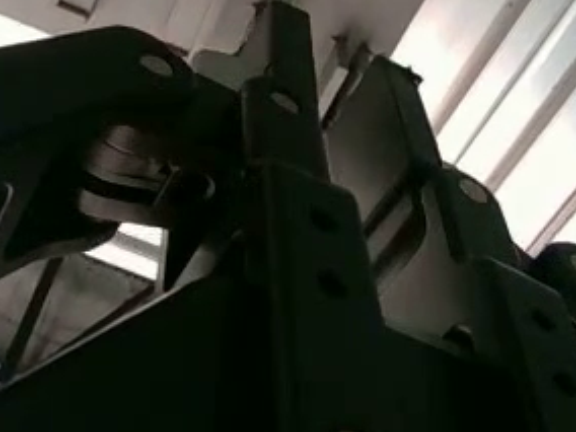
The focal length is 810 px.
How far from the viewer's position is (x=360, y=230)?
0.318 ft

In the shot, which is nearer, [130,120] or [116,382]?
[116,382]

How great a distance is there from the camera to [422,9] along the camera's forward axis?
1.058ft

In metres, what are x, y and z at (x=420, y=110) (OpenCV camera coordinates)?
(0.024, -0.019, 0.146)

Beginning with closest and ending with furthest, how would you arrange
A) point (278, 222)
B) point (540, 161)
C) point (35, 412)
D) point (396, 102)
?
point (35, 412)
point (278, 222)
point (396, 102)
point (540, 161)

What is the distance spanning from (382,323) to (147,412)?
2.6 cm

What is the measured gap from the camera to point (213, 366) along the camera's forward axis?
0.261 feet

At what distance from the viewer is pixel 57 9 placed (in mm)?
310

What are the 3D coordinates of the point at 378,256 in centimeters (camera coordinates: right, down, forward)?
(1.4, 0.6, 13.1)

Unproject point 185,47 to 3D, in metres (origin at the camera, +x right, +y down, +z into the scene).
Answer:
(-0.041, -0.068, 0.319)

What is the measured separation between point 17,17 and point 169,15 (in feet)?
0.221

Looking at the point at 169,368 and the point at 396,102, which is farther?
the point at 396,102

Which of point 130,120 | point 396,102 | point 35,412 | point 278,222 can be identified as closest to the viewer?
point 35,412

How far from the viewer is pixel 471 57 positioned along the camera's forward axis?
336 mm

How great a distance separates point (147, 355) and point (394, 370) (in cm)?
2.4

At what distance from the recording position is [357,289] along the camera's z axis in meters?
0.088

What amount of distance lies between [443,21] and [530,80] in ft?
0.157

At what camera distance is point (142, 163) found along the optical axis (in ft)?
0.386

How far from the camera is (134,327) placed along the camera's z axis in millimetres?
79

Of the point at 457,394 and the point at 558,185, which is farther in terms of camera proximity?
the point at 558,185

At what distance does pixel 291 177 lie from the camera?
98 mm

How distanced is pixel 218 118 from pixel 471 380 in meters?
0.054

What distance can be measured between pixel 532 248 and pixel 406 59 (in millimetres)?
123
